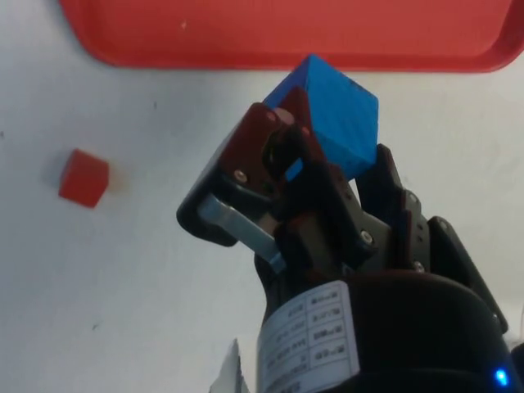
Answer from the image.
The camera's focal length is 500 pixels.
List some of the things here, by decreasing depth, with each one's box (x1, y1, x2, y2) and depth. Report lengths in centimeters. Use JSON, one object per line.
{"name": "red tray", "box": [61, 0, 524, 72], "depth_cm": 40.6}
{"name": "red cube", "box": [59, 149, 109, 208], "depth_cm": 38.1}

